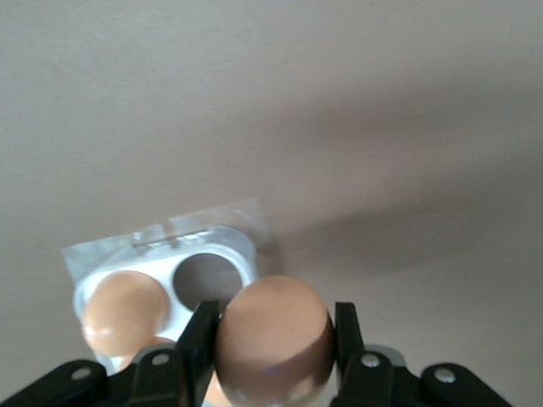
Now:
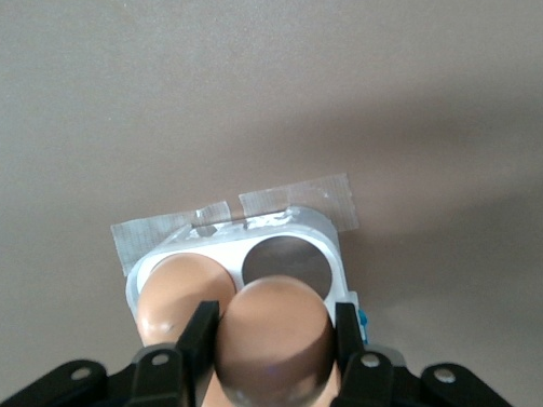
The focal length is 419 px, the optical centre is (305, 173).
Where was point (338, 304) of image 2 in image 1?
on the gripper
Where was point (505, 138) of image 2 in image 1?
[384, 165]
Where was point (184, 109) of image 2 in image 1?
[119, 149]
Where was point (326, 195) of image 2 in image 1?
[243, 216]
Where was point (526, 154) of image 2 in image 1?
[402, 177]
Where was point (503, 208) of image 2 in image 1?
[387, 220]
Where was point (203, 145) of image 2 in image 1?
[137, 178]
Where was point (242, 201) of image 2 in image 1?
[173, 223]
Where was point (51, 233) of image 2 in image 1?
[8, 257]
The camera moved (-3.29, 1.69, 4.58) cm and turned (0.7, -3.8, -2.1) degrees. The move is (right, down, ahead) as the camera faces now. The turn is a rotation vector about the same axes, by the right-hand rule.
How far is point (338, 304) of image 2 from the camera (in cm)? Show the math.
In image 1: it moves with the camera, so can't triangulate
Depth: about 15.1 cm
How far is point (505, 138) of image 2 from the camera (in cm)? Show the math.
In image 1: (384, 165)
Lens distortion: small
Corrected for the turn = (384, 165) rotated by (-0.7, 3.8, 2.1) degrees = (413, 173)
Disparity in x = 413 - 505 = -92 px
Pixels from centre = 413 - 305 = 108 px
Depth = (focal length * move right - pixels from centre * move ahead) / disparity = (419 * (-3.29) - 108 * 4.58) / (-92) = (-1378.51 - 494.64) / (-92) = -1873.15 / (-92) = 20.4 cm
